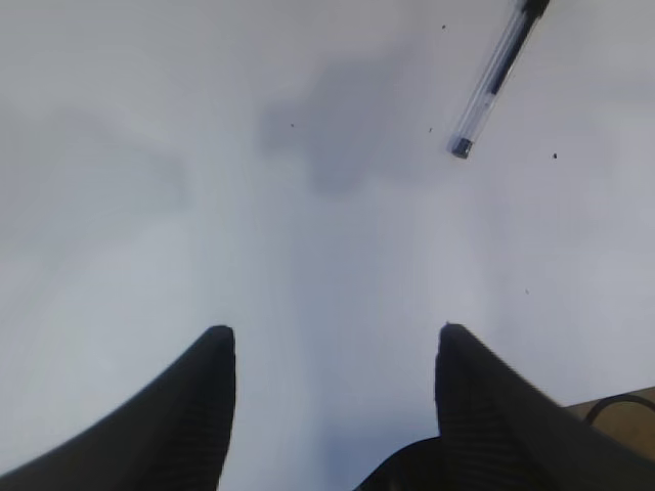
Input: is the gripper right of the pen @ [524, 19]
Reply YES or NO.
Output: NO
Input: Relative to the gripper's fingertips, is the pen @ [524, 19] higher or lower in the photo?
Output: In the photo, the pen @ [524, 19] appears higher than the gripper's fingertips.
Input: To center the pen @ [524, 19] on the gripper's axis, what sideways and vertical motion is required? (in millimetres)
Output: It's 100 mm right and 79 mm up.
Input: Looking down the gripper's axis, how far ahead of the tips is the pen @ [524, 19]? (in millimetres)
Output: 188 mm from the fingertips.
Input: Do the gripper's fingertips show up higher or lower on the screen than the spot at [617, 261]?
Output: In the image, the gripper's fingertips appear lower than the spot at [617, 261].
